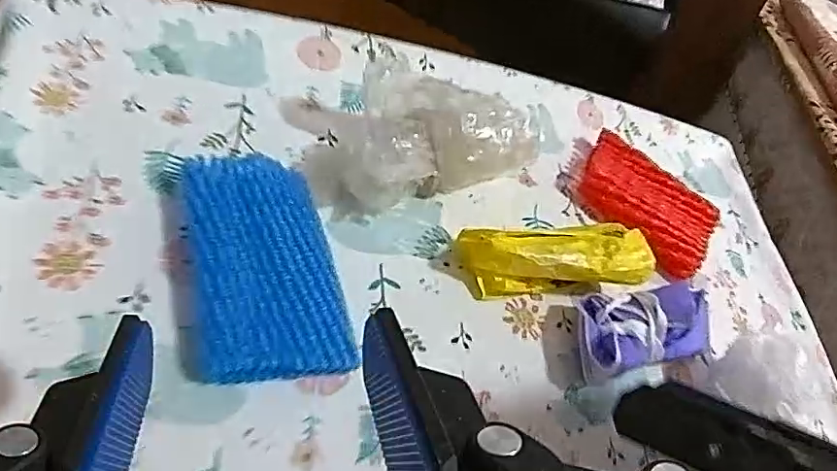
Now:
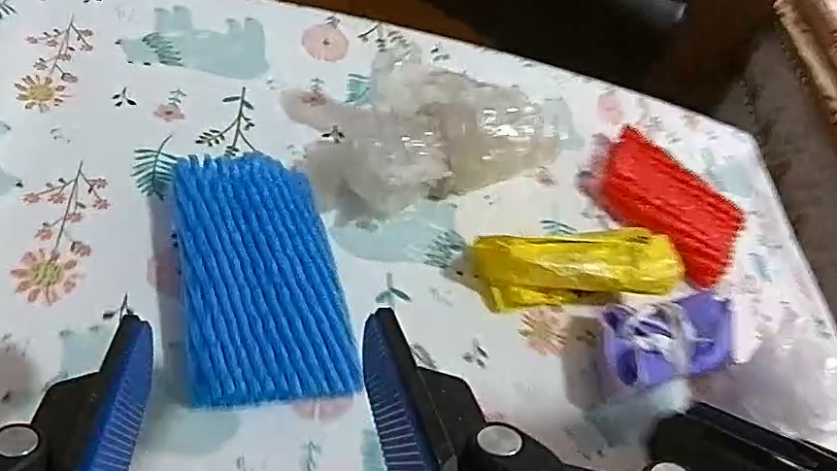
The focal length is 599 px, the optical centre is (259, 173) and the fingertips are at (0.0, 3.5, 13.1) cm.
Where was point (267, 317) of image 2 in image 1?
[271, 302]
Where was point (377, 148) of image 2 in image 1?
[369, 149]
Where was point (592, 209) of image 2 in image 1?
[571, 207]
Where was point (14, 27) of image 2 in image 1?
[29, 37]
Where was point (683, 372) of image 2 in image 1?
[658, 356]
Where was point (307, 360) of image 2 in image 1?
[307, 341]
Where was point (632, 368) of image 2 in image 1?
[609, 351]
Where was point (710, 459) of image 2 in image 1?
[685, 432]
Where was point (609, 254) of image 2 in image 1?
[585, 247]
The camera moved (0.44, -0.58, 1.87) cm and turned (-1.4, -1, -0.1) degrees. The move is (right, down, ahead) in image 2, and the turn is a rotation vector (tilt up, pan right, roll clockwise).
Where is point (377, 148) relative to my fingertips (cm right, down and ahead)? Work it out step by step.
Same point in image 1: (369, 149)
Lens distortion: too large to triangulate
Depth by eye ≈ 20.9 cm
Right of the camera = (x - centre x) × depth / focal length = (377 - 259) × 20.9 / 599 = 4.1 cm
Down from the camera = (y - centre y) × depth / focal length = (148 - 173) × 20.9 / 599 = -0.9 cm
From the fingertips = (right, down, depth) - fingertips = (4.1, -0.9, 20.9) - (0.0, 3.5, 13.1) = (4.1, -4.4, 7.8) cm
If I closed now, would that point be between the fingertips? no
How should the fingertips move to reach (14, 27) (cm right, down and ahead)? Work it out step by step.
Same point in image 1: (29, 37)
Lens distortion: too large to triangulate
Depth by eye ≈ 23.9 cm
Right of the camera ≈ -10.7 cm
Down from the camera ≈ -6.3 cm
From the fingertips = (right, down, depth) - fingertips = (-10.7, -6.3, 23.9) - (0.0, 3.5, 13.1) = (-10.7, -9.8, 10.8) cm
If I closed now, would that point be between the fingertips? no
